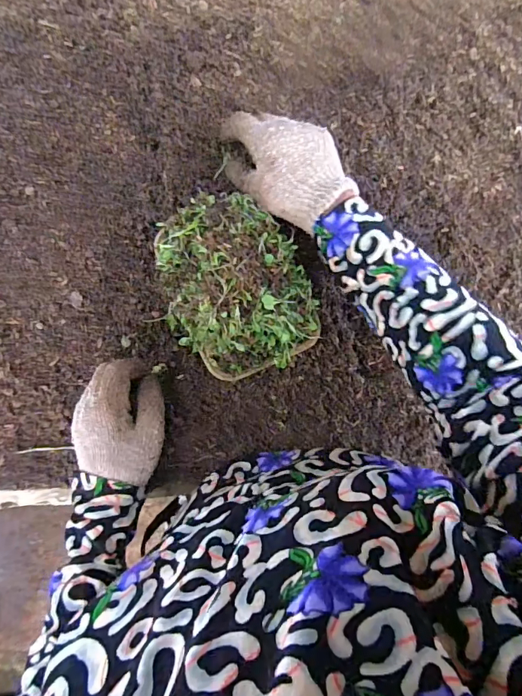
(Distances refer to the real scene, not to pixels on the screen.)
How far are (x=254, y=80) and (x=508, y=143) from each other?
0.974 feet

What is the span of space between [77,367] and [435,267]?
14.13 inches

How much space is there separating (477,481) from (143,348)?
1.061 feet

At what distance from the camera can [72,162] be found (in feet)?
1.455

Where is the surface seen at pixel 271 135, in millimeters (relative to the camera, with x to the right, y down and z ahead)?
(10, -199, 399)

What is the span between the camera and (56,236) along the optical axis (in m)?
0.432

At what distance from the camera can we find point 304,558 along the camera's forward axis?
9.37 inches

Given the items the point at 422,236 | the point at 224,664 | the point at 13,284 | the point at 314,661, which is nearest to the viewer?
the point at 314,661

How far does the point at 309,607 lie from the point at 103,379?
0.863 feet

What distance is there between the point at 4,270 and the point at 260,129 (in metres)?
0.293

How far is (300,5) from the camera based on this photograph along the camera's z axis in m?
0.490

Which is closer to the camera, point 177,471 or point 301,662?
point 301,662

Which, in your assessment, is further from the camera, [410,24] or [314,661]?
[410,24]

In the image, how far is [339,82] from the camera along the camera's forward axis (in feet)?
1.617

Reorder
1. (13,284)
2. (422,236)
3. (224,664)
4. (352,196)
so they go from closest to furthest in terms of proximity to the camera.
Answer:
(224,664)
(352,196)
(13,284)
(422,236)

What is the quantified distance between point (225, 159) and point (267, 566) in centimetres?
39.5

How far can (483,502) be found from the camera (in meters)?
0.276

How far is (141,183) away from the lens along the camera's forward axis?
454 mm

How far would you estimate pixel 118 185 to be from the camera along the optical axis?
449mm

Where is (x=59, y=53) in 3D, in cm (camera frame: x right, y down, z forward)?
(-21.9, -32.1, 45.8)

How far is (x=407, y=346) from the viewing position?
36.7cm

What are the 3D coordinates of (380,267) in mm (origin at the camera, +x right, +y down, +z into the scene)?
(101, -69, 367)

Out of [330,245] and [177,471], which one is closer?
[330,245]
